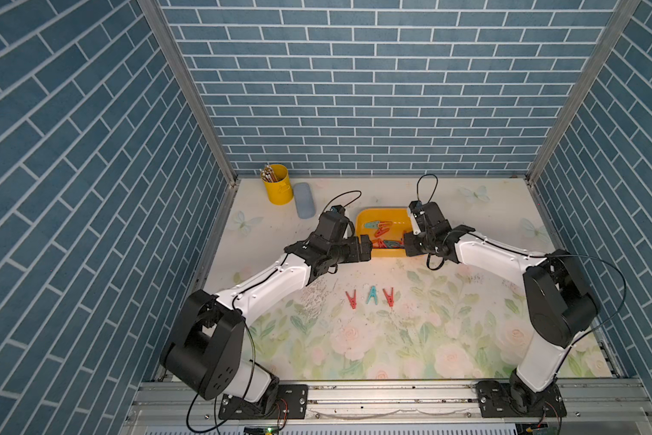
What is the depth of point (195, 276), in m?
1.016
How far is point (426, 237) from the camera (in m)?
0.789
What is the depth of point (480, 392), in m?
0.763
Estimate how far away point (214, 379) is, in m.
0.430
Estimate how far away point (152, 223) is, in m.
0.821
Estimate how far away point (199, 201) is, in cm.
104.7
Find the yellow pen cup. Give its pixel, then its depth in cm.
(280, 191), 107.7 cm
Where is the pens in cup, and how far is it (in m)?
(267, 174), 1.000 m
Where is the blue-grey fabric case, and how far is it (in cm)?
(304, 203), 112.0 cm
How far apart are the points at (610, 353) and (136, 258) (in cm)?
126.8
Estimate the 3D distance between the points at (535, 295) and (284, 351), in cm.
63.6
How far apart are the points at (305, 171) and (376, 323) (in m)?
0.663
